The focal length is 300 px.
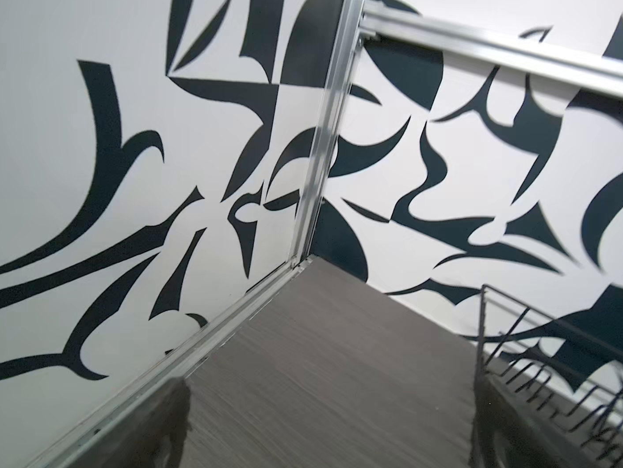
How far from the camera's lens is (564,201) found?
0.408 metres

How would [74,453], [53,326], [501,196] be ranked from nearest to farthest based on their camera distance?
[53,326] → [74,453] → [501,196]

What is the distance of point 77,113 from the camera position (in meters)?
0.217

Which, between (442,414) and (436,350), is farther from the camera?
(436,350)

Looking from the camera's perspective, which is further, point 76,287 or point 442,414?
point 442,414

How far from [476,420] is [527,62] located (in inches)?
17.22

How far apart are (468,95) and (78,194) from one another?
483 millimetres

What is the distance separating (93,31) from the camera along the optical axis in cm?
20.3

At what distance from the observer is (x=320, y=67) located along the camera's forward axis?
45.8cm

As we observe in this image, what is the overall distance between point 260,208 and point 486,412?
0.420 meters

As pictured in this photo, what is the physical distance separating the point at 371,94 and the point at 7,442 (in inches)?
22.72

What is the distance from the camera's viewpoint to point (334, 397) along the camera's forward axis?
1.202 feet

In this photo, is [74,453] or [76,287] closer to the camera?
[76,287]

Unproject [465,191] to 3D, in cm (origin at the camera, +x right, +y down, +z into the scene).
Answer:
(25.2, -6.5, 46.7)

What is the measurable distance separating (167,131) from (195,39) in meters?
0.081

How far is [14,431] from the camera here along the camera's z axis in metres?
0.282

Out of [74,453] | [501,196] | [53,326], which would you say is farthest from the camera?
[501,196]

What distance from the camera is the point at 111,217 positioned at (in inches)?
10.73

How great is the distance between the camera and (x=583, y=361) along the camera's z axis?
1.493 feet

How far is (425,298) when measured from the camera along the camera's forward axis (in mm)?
553

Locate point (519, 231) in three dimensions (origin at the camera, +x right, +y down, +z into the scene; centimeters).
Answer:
(32.9, -0.4, 44.7)

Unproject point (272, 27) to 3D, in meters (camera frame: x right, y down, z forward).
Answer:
(-0.044, -0.222, 0.337)

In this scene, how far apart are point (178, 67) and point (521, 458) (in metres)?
0.319
